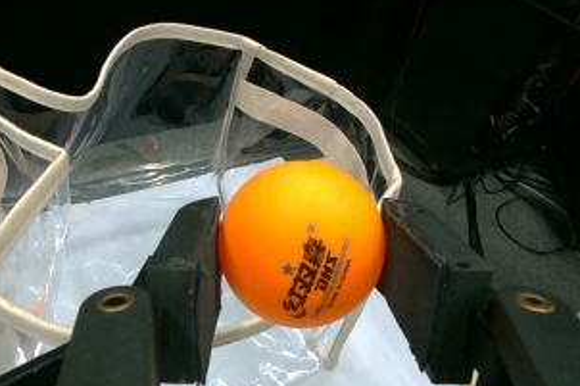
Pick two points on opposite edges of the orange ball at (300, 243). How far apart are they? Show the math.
Actual size ≈ 3.5 cm
Edges: (219, 243), (385, 243)
Size in pixels = 385 − 219 = 166 px
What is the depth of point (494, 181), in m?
1.677
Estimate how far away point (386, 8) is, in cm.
122.6
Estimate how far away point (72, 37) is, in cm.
100.1
